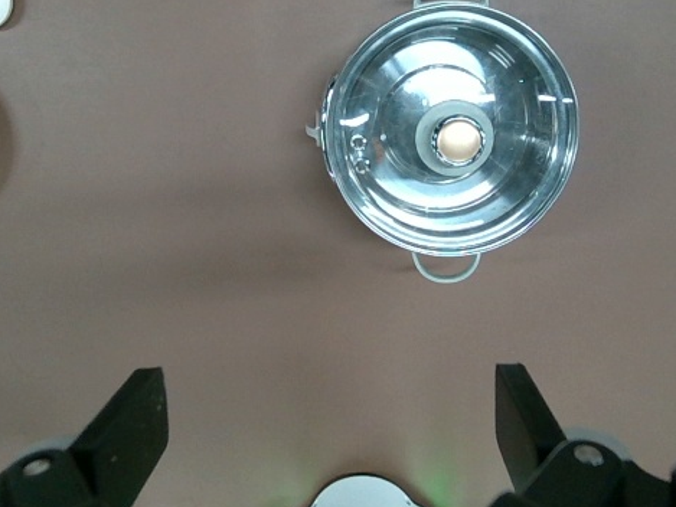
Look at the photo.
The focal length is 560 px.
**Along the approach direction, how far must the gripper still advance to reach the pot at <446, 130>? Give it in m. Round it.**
About 0.32m.

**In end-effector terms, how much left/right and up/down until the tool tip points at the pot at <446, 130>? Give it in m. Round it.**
0.08m to the right and 0.06m up to line up with the pot at <446, 130>.

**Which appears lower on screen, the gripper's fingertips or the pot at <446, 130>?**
The gripper's fingertips are lower in the shot.

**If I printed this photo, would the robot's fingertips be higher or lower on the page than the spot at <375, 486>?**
The robot's fingertips are higher in the photo.

